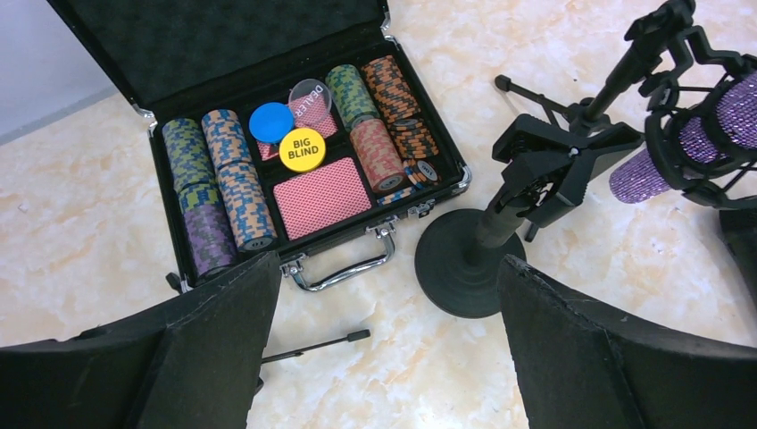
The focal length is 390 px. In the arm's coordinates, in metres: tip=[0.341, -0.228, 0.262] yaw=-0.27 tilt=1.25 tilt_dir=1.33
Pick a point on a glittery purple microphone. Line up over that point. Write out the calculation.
Glittery purple microphone: at (694, 141)
Where the gripper would land: (400, 327)
Offset right in the picture: about 0.178 m
Offset up in the picture: about 0.085 m
Picture right, in the arm's axes = (cos(yaw), sin(yaw)) = (cos(-0.27), sin(-0.27)) = (0.964, -0.267)
Picture up, in the arm's axes = (-sin(yaw), cos(yaw)) = (0.267, 0.964)
Move = offset right * picture right + offset up * picture up = 0.178 * (0.964, -0.267) + 0.085 * (0.267, 0.964) = (0.194, 0.034) m
Goal = tip + move = (0.341, -0.228) + (0.194, 0.034) = (0.535, -0.194) m
Length of the move = sqrt(0.194^2 + 0.034^2) = 0.197 m
Lined up before the move (within 0.02 m)? 0.197 >= 0.02, so no
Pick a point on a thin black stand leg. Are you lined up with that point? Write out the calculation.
Thin black stand leg: at (333, 341)
Where the gripper would land: (400, 327)
Offset right in the picture: about -0.062 m
Offset up in the picture: about -0.014 m
Picture right, in the arm's axes = (cos(yaw), sin(yaw)) = (cos(-0.27), sin(-0.27)) = (0.964, -0.267)
Picture up, in the arm's axes = (-sin(yaw), cos(yaw)) = (0.267, 0.964)
Move = offset right * picture right + offset up * picture up = -0.062 * (0.964, -0.267) + (-0.014) * (0.267, 0.964) = (-0.064, 0.003) m
Goal = tip + move = (0.341, -0.228) + (-0.064, 0.003) = (0.277, -0.225) m
Length of the move = sqrt((-0.064)^2 + 0.003^2) = 0.064 m
Lined up (within 0.02 m)? 0.064 >= 0.02, so no
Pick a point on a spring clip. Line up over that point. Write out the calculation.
Spring clip: at (558, 161)
Where the gripper would land: (400, 327)
Offset right in the picture: about 0.081 m
Offset up in the picture: about 0.053 m
Picture right, in the arm's axes = (cos(yaw), sin(yaw)) = (cos(-0.27), sin(-0.27)) = (0.964, -0.267)
Picture up, in the arm's axes = (-sin(yaw), cos(yaw)) = (0.267, 0.964)
Move = offset right * picture right + offset up * picture up = 0.081 * (0.964, -0.267) + 0.053 * (0.267, 0.964) = (0.092, 0.029) m
Goal = tip + move = (0.341, -0.228) + (0.092, 0.029) = (0.433, -0.199) m
Length of the move = sqrt(0.092^2 + 0.029^2) = 0.096 m
Lined up before the move (within 0.02 m)? 0.096 >= 0.02, so no
